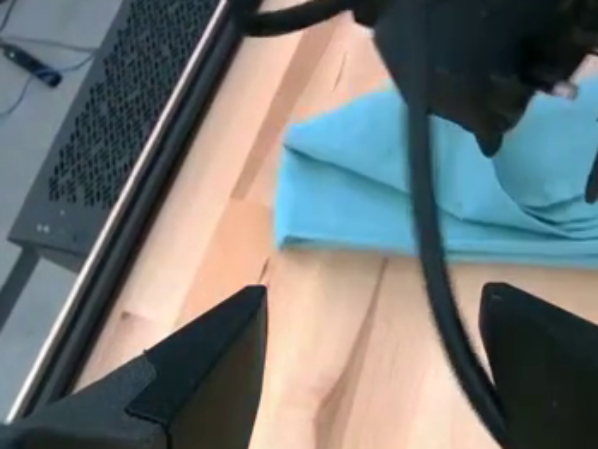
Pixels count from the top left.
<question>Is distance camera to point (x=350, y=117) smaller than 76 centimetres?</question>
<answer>Yep.</answer>
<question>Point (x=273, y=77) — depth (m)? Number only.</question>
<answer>0.452</answer>
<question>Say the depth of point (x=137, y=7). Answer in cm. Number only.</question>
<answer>88.0</answer>
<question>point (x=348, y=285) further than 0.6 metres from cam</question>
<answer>Nope.</answer>
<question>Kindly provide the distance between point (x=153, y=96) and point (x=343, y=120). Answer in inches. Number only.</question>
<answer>18.9</answer>
